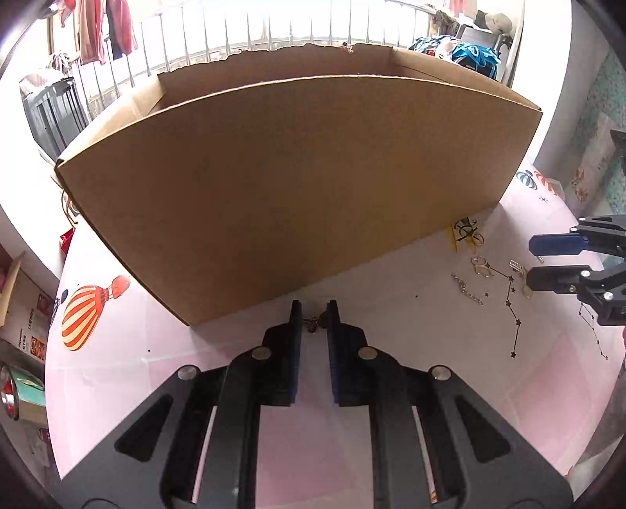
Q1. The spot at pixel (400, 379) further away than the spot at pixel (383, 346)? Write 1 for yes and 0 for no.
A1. 0

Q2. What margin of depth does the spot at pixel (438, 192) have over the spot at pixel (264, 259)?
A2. Depth difference is 2.2 cm.

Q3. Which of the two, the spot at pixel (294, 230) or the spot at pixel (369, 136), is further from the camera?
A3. Probably the spot at pixel (294, 230).

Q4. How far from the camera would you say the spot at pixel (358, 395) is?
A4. About 6.6 cm from the camera.

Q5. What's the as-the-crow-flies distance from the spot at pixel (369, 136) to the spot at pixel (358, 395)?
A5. Straight line: 8.4 cm.

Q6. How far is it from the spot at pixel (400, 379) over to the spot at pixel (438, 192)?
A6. Best guess: 10.4 cm.

